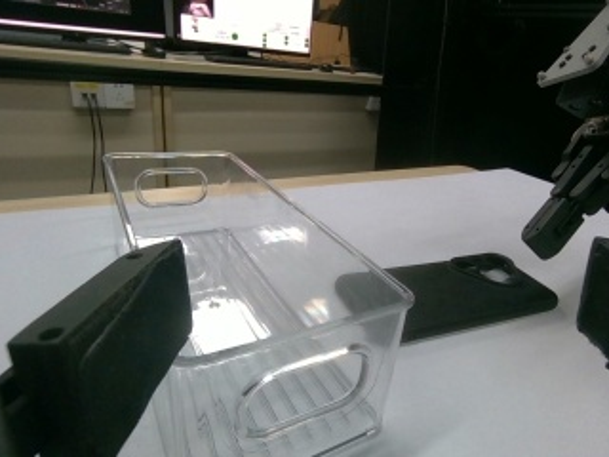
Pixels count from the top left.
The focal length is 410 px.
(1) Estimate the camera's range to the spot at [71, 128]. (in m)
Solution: Approximately 1.34 m
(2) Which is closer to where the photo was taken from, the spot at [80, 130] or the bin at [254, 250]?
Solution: The bin at [254, 250]
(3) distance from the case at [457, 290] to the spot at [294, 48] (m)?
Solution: Approximately 1.92 m
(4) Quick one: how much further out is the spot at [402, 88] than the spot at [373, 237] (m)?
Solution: Approximately 1.10 m
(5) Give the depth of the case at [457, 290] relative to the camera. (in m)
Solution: Approximately 0.30 m
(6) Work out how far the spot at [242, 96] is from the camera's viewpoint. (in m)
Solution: Approximately 1.62 m
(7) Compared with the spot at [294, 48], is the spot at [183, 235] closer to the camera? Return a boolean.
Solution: True
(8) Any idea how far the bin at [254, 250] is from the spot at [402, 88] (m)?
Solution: Approximately 1.35 m
